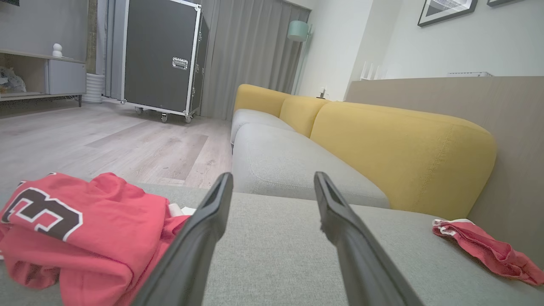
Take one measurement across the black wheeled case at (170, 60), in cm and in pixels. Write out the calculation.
Actual span: about 72.4 cm
Edge pixels: (125, 58), (196, 62)
Apparent span = sqrt((196 - 125)^2 + (62 - 58)^2) = 71 px
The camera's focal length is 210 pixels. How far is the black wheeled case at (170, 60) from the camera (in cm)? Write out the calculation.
Distance from the camera = focal length * actual span / apparent span = 210 * 72.4 / 71 = 214.1 cm
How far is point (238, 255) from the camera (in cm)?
26.7
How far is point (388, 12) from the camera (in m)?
1.705
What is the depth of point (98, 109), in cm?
229.7
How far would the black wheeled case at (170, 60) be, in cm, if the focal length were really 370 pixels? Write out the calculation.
Distance from the camera = focal length * actual span / apparent span = 370 * 72.4 / 71 = 377.3 cm
